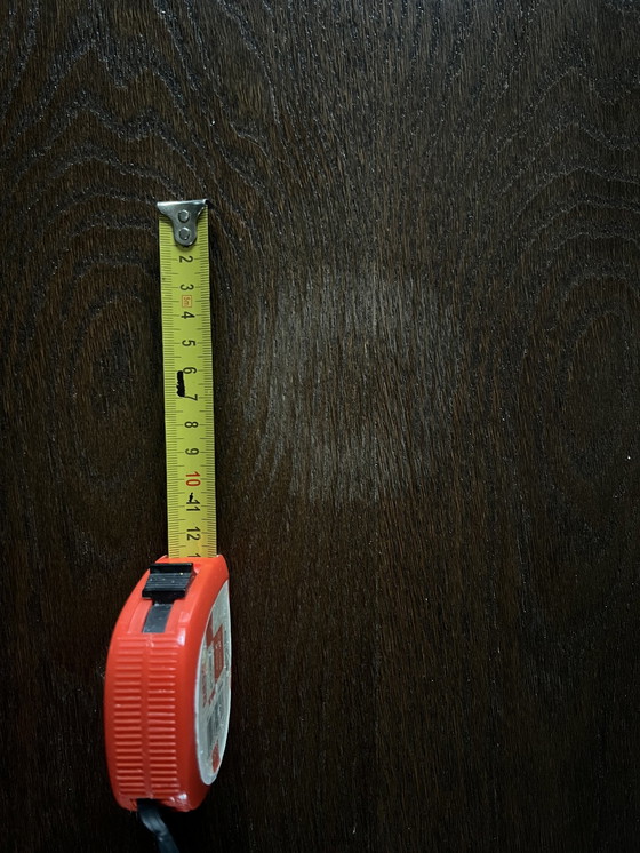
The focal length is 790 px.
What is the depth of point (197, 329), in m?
0.306
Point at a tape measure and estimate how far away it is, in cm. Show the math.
Location: (177, 583)
Edge pixels: (168, 848), (196, 204)
Size in the image = sqrt((196 - 168)^2 + (848 - 204)^2) = 645 px
Physical size: about 22.8 cm
Distance from the camera = focal length * physical size / size in the image = 790 * 22.8 / 645 = 27.9 cm
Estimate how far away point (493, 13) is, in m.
0.315
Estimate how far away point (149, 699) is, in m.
0.261
